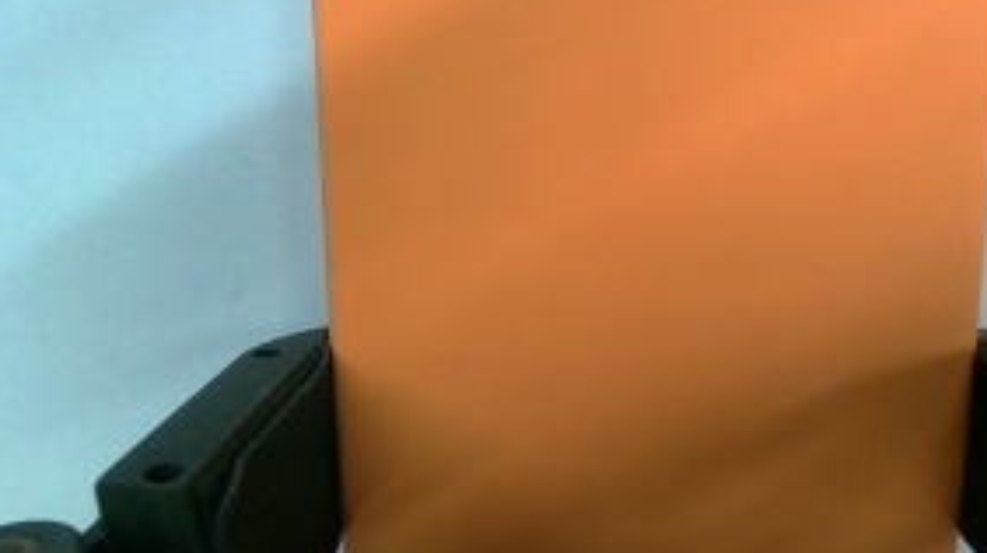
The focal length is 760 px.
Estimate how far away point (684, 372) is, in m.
0.083
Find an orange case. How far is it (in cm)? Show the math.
Location: (656, 141)
Opposite edges: (337, 374), (967, 374)
Size in pixels = 967 - 337 = 630 px
Real size: about 7.0 cm
Depth = focal length * real size / size in pixels = 760 * 7.0 / 630 = 8.4 cm
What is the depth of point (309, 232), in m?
0.098
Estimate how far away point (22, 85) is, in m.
0.094
